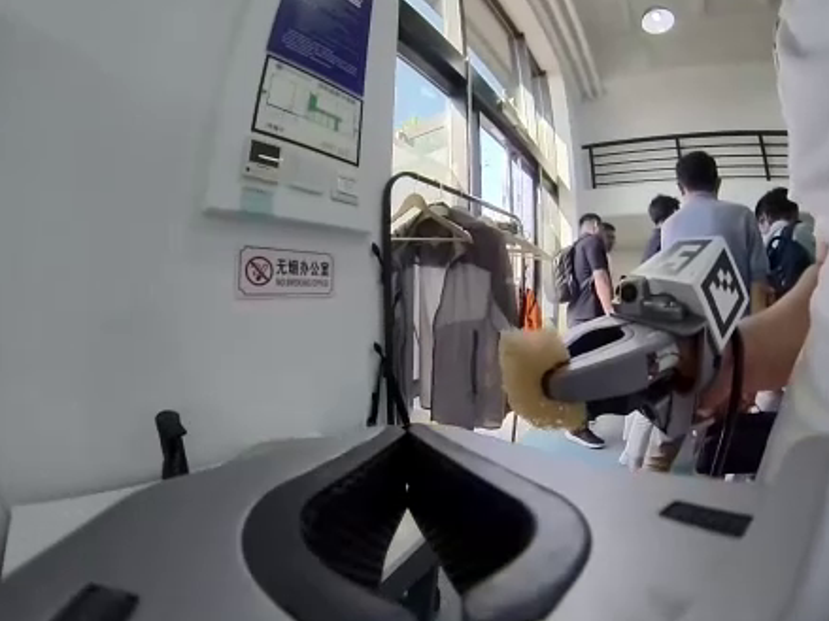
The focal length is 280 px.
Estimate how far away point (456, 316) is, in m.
0.94
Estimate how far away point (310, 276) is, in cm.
69.7
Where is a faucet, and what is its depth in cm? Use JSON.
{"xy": [170, 442], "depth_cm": 36.7}
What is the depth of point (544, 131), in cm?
332.3
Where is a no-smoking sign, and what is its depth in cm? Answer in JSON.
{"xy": [287, 272], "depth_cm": 65.2}
